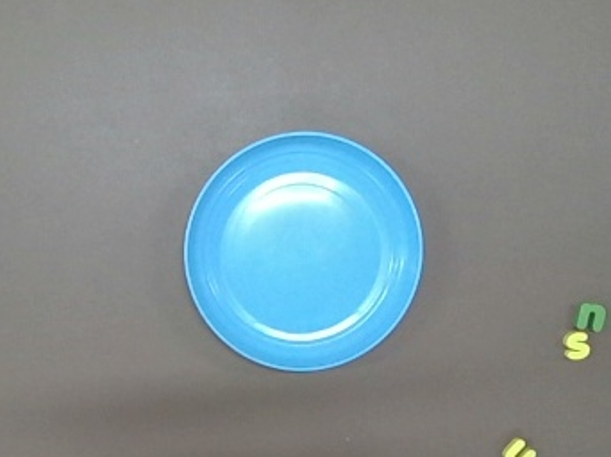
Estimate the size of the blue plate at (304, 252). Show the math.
Actual size ≈ 19.8 cm
Edges: (218, 336), (389, 166)
Size in pixels = √((389 - 218)² + (336 - 166)²) = 241 px
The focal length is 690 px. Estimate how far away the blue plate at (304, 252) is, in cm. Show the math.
Distance from the camera = focal length · actual size / size in pixels = 690 · 19.8 / 241 = 56.7 cm
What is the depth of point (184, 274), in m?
0.601
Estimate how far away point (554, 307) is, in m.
0.607
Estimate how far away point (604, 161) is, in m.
0.588
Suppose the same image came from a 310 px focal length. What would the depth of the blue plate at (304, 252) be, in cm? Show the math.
Distance from the camera = focal length · actual size / size in pixels = 310 · 19.8 / 241 = 25.5 cm
